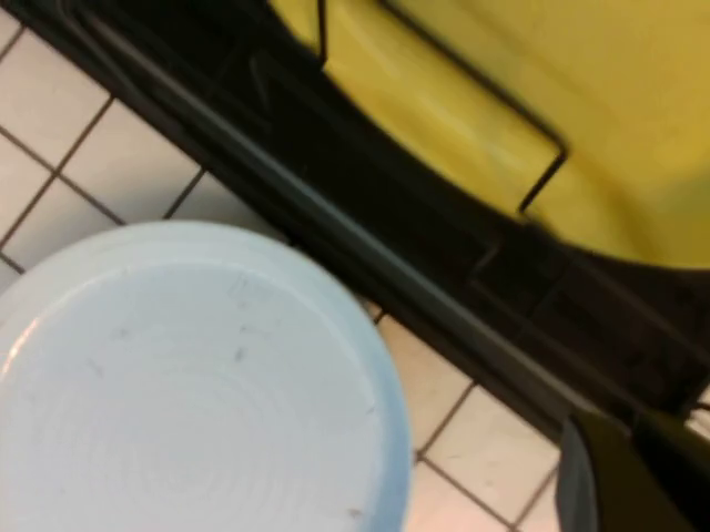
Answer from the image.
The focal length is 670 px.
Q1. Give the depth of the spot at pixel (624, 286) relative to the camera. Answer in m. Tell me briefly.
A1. The spot at pixel (624, 286) sits 0.291 metres from the camera.

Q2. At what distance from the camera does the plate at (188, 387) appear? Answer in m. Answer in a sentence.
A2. The distance from the camera to the plate at (188, 387) is 0.303 metres.

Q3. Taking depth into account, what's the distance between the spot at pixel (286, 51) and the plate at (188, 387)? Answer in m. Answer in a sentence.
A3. The spot at pixel (286, 51) and the plate at (188, 387) are 0.158 metres apart.

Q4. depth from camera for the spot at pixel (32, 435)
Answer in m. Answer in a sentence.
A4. The spot at pixel (32, 435) has a depth from the camera of 0.303 metres.

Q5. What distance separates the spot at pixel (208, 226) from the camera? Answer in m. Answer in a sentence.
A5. The spot at pixel (208, 226) appears at a camera distance of 0.302 metres.

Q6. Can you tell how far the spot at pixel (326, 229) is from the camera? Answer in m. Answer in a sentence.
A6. Judging by eye, the spot at pixel (326, 229) is 0.302 metres from the camera.

